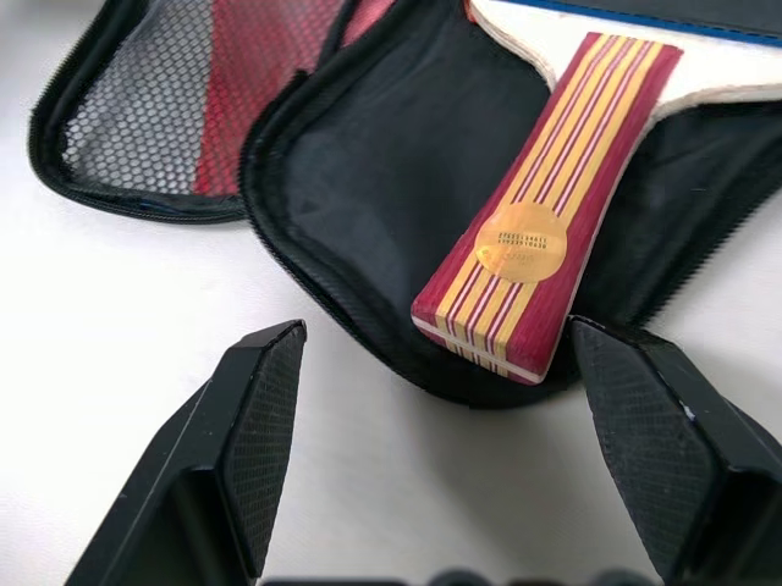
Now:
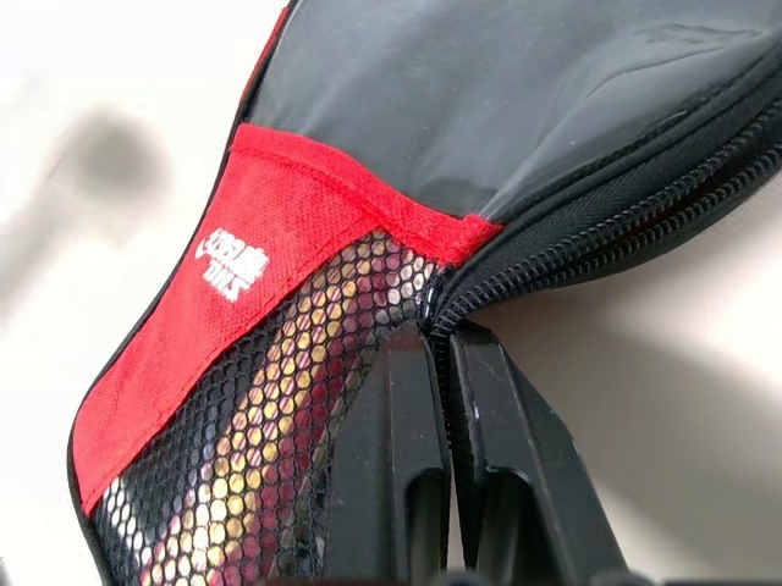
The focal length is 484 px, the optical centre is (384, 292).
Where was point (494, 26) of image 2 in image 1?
out of view
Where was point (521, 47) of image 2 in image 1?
out of view
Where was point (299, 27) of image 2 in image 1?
out of view
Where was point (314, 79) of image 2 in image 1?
out of view
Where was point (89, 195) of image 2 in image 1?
out of view
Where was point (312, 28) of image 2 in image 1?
out of view
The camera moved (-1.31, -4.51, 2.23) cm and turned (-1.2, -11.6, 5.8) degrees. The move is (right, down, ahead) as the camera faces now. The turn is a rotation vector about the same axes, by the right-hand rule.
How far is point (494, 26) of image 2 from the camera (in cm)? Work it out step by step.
In image 1: out of view, so can't triangulate
Depth by eye: about 12.7 cm
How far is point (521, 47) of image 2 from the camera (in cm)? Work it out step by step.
In image 1: out of view, so can't triangulate
Depth by eye: about 12.1 cm
